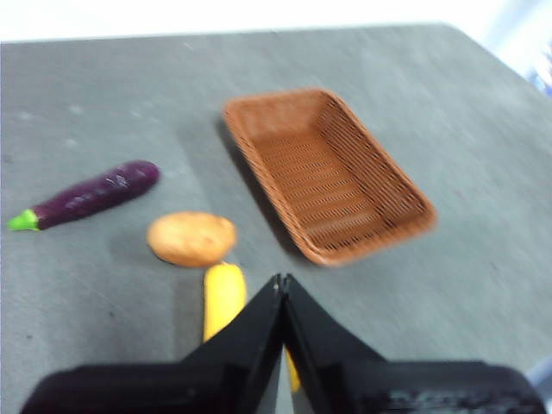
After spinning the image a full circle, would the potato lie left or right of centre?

Left

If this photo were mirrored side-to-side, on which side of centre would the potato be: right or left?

Right

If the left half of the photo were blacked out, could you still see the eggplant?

No

